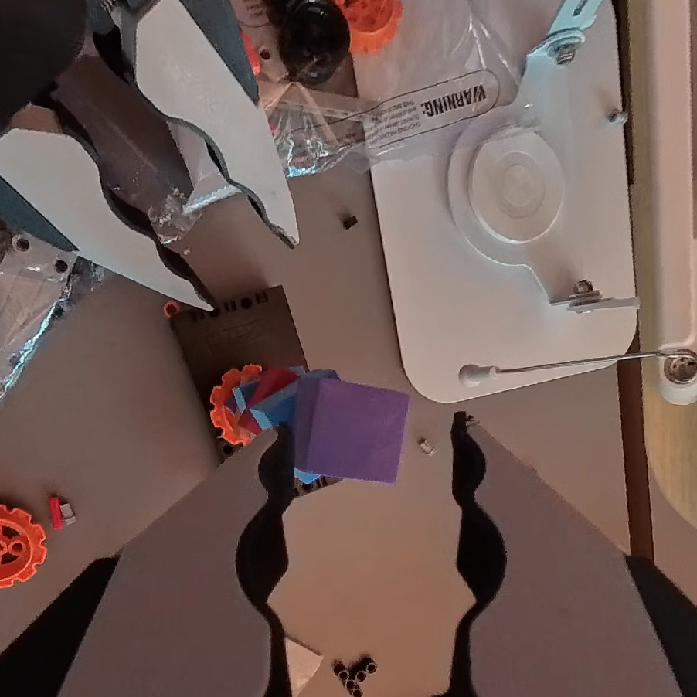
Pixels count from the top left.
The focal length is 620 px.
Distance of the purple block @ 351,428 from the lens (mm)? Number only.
164
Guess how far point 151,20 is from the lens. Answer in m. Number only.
0.200
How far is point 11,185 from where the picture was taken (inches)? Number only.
8.2
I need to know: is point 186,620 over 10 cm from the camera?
No
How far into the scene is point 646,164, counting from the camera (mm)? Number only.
220
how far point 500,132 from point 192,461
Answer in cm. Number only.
25.0
